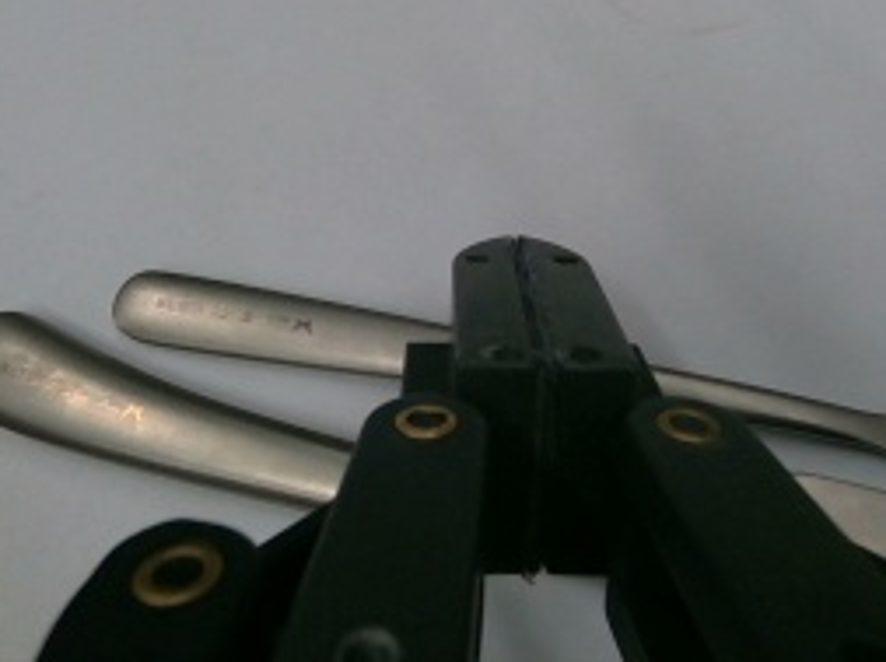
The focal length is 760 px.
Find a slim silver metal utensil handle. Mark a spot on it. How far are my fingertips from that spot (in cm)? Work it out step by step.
Where the fingertips would meet: pixel (496, 299), depth ≈ 11.2 cm
Slim silver metal utensil handle: pixel (36, 380), depth ≈ 13.5 cm
Ahead = object depth − fingertip depth = 13.5 − 11.2 = 2.3 cm
Right of the fingertips ≈ -8.0 cm
Down from the fingertips ≈ 1.6 cm
Straight-line distance = √(ahead² + right² + down²) = √(2.3² + (-8.0)² + 1.6²) = 8.5 cm
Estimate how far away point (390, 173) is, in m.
0.14
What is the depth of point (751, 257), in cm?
12.8
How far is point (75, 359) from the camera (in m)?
0.14
